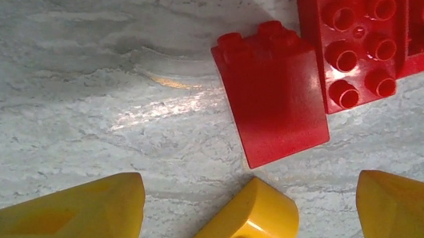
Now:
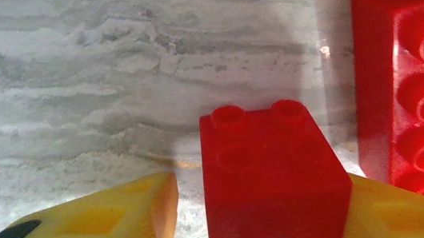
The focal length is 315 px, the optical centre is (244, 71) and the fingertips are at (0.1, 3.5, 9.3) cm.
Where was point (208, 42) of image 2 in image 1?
out of view
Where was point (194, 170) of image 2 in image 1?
[181, 89]
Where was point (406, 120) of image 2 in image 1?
[328, 34]
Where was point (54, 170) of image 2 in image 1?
[76, 83]
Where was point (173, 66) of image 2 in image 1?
[168, 1]
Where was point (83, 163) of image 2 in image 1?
[98, 78]
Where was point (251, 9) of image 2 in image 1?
out of view
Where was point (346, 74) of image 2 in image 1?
[292, 14]
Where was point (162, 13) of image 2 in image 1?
out of view
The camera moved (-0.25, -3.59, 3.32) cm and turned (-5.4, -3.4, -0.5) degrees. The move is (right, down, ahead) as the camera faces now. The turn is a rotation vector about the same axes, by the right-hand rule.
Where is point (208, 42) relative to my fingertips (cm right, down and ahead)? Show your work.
In image 1: out of view, so can't triangulate
Estimated depth: about 8.0 cm
Right of the camera = (x - centre x) * depth / focal length = (208 - 244) * 8.0 / 315 = -0.9 cm
Down from the camera = (y - centre y) * depth / focal length = (42 - 71) * 8.0 / 315 = -0.7 cm
Offset = (right, down, depth) - fingertips = (-0.9, -0.7, 8.0) - (0.1, 3.5, 9.3) = (-1.0, -4.2, -1.3) cm
Between the fingers? no
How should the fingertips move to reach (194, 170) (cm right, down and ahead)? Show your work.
In image 1: (181, 89)
Lens distortion: small
Corrected for the turn = (181, 89) rotated by (5.4, 3.4, 0.5) degrees = (200, 59)
Shift in y = 59 - 170 = -111 px
Pixels from centre = 59 - 71 = -12 px
Depth = (focal length * move down - pixels from centre * move ahead) / shift = (315 * (-3.59) - (-12) * 3.32) / (-111) = (-1130.85 - (-39.84)) / (-111) = -1091.01 / (-111) = 9.8 cm
Right of the camera = (x - centre x) * depth / focal length = (194 - 244) * 9.8 / 315 = -1.6 cm
Down from the camera = (y - centre y) * depth / focal length = (170 - 71) * 9.8 / 315 = 3.1 cm
Offset = (right, down, depth) - fingertips = (-1.6, 3.1, 9.8) - (0.1, 3.5, 9.3) = (-1.7, -0.4, 0.5) cm
Between the fingers? maybe
